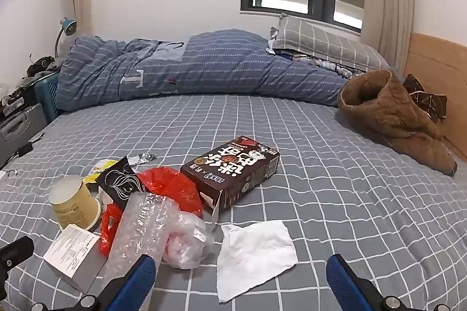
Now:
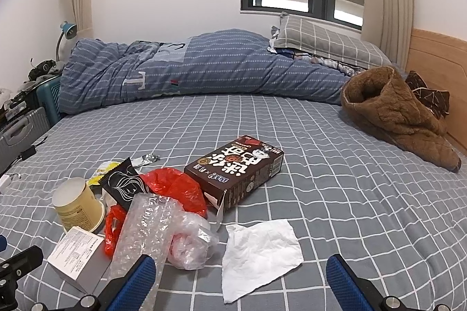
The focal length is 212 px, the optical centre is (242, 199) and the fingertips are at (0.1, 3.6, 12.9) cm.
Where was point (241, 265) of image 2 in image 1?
[236, 265]
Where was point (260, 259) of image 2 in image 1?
[254, 259]
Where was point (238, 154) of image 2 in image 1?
[234, 155]
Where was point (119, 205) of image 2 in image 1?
[115, 204]
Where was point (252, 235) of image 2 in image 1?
[247, 235]
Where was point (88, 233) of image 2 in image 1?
[84, 231]
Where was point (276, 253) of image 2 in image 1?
[271, 253]
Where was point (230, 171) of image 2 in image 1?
[226, 171]
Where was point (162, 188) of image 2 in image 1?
[158, 187]
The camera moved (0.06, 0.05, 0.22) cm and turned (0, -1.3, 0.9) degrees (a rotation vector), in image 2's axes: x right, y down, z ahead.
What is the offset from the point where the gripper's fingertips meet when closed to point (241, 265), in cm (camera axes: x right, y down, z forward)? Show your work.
In image 1: (236, 265)
Lens distortion: small
With the camera's turn undone = (236, 265) rotated by (0, 1.3, -0.9) degrees = (242, 265)
Disparity in x = 242 − 241 = 1 px, too small to triangulate
Estimated depth ≈ 23.2 cm
Right of the camera ≈ -0.2 cm
Down from the camera ≈ 7.5 cm
Offset = (right, down, depth) − fingertips = (-0.2, 7.5, 23.2) − (0.1, 3.6, 12.9) = (-0.3, 3.9, 10.3) cm
Between the fingers? no
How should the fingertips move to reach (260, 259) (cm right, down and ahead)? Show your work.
In image 1: (254, 259)
Lens distortion: small
With the camera's turn undone = (254, 259) rotated by (0, 1.3, -0.9) degrees = (260, 259)
Disparity in x = 260 − 260 = 0 px, too small to triangulate
Estimated depth ≈ 23.5 cm
Right of the camera = (x − centre x) × depth ÷ focal length = (260 − 242) × 23.5 ÷ 212 = 2.0 cm
Down from the camera = (y − centre y) × depth ÷ focal length = (259 − 199) × 23.5 ÷ 212 = 6.7 cm
Offset = (right, down, depth) − fingertips = (2.0, 6.7, 23.5) − (0.1, 3.6, 12.9) = (1.9, 3.1, 10.6) cm
Between the fingers? no
